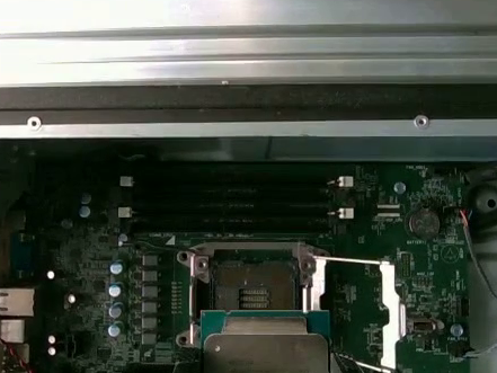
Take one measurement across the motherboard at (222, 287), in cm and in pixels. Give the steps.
True size ≈ 28.5 cm
Opposite edges: (37, 285), (466, 291)
Size in the image = √((466 − 37)² + (291 − 285)²) = 429 px
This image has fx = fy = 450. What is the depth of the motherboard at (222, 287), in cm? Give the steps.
Distance = focal length × true size / size in the image = 450 × 28.5 / 429 = 29.9 cm
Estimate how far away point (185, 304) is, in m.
0.30
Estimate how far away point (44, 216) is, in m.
0.31
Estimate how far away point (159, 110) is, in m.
0.16
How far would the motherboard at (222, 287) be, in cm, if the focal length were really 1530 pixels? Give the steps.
Distance = focal length × true size / size in the image = 1530 × 28.5 / 429 = 101.6 cm
